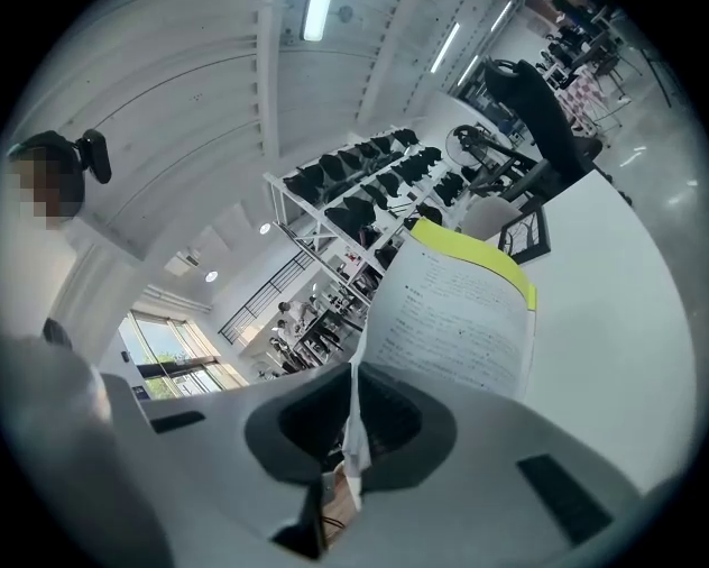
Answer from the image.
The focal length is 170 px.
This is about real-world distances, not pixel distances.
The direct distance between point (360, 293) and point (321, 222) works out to 2ft.
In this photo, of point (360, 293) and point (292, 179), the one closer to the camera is point (292, 179).
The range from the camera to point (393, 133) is 5ft.
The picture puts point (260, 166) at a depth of 5ft.
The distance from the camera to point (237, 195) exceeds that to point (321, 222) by 2ft.
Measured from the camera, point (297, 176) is 3ft away.
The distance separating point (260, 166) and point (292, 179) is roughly 4ft.
